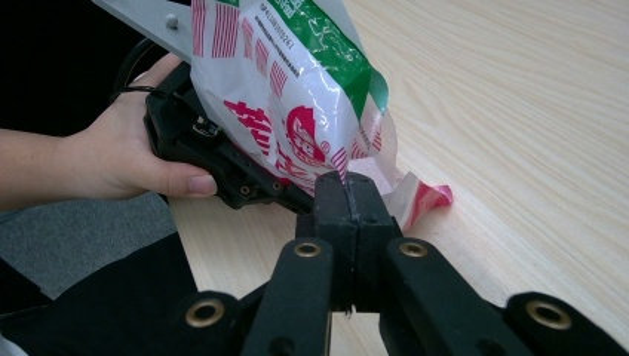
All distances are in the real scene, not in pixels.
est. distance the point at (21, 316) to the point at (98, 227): 870 millimeters
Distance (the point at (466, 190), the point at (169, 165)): 211 millimeters
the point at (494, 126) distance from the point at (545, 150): 42 millimeters
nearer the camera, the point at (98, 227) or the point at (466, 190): The point at (466, 190)
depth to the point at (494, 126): 278 millimeters
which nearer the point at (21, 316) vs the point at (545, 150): The point at (545, 150)
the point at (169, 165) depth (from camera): 194 millimeters
